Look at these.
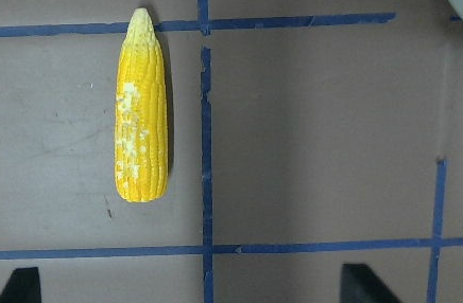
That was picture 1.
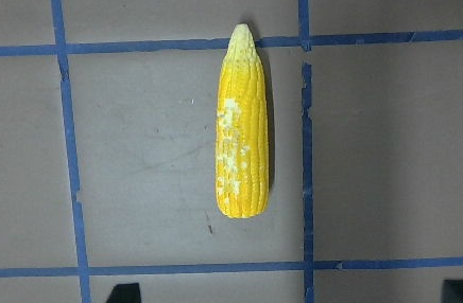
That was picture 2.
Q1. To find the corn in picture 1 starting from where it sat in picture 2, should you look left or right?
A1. left

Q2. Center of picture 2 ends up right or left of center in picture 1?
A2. left

